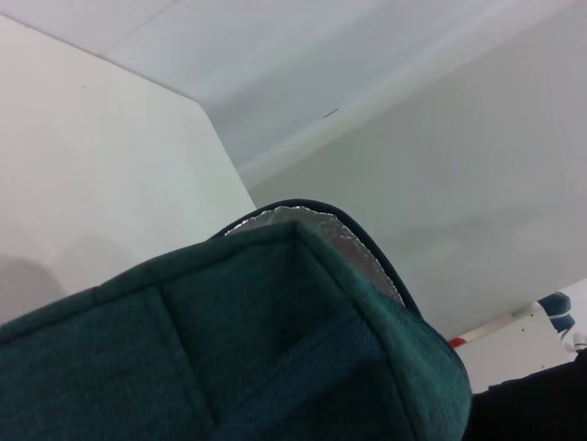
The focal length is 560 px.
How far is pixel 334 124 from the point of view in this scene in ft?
3.730

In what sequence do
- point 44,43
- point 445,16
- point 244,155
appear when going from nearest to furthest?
point 44,43
point 445,16
point 244,155

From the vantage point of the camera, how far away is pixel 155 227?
1.561 feet

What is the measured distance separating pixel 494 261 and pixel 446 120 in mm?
340

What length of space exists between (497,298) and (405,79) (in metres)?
0.559

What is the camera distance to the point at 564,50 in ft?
3.862

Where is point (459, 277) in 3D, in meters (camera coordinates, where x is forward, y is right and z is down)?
(1.292, 0.395, 0.125)

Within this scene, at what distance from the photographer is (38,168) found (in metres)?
0.365

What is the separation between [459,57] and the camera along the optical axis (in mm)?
1124

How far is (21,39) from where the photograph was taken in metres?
0.433

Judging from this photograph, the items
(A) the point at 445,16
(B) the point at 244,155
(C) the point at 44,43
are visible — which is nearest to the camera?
(C) the point at 44,43

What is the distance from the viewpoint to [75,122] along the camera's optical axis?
1.457ft

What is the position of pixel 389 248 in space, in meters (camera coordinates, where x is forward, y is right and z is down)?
(1.285, 0.235, 0.059)

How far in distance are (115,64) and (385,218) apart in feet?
2.678

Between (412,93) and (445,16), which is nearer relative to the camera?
(445,16)

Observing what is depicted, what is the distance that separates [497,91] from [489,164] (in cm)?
15.7

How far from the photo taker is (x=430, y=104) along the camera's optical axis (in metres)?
1.216

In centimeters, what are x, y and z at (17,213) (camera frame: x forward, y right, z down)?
(32.3, -15.4, -0.5)

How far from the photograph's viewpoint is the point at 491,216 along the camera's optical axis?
1259mm

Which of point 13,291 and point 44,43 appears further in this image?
point 44,43

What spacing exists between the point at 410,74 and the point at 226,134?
15.33 inches

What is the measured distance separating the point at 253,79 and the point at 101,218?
411mm
